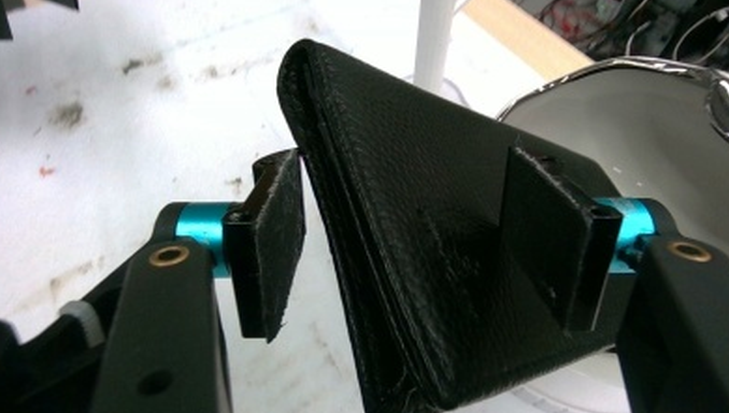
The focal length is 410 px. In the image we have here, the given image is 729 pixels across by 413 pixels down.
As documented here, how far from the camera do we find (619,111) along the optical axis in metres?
0.19

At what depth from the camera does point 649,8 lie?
3.942 ft

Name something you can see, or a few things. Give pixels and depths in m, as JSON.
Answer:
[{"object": "bowl", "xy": [666, 154], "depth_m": 0.195}]

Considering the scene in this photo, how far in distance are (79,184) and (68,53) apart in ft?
0.50

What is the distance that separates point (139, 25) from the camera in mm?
375

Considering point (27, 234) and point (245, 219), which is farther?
point (27, 234)

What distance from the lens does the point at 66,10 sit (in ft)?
1.28

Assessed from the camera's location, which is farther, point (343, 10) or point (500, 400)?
point (343, 10)

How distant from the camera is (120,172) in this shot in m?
0.28

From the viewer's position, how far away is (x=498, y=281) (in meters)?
0.10

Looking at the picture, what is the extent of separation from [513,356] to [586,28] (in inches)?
66.49

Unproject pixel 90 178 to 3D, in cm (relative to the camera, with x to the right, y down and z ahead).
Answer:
(-18.7, -1.9, 28.0)

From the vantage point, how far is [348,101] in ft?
0.33

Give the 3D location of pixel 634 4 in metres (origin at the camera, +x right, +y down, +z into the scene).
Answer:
(0.857, -0.640, 1.254)

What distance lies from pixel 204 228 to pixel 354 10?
353mm

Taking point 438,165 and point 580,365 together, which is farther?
point 580,365

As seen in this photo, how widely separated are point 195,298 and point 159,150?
26.4cm

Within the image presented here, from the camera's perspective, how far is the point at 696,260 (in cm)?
6.9
